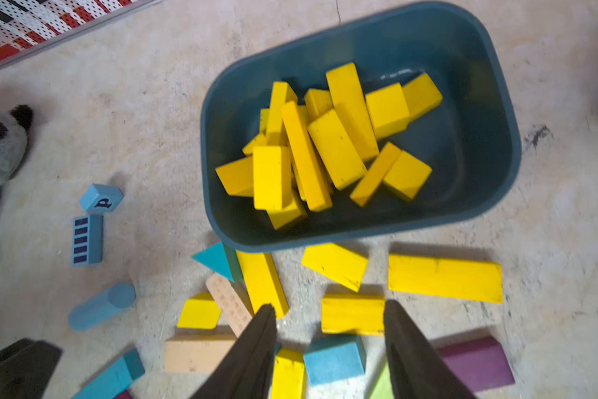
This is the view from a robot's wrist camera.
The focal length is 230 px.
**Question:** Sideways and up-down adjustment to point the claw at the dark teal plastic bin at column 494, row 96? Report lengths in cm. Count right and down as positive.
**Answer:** [12.1, -7.1]

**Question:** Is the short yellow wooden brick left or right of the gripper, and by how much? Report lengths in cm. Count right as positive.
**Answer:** 2.1

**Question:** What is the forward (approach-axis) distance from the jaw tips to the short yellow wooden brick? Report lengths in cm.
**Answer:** 7.8

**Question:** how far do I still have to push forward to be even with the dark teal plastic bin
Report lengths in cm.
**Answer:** 11.7

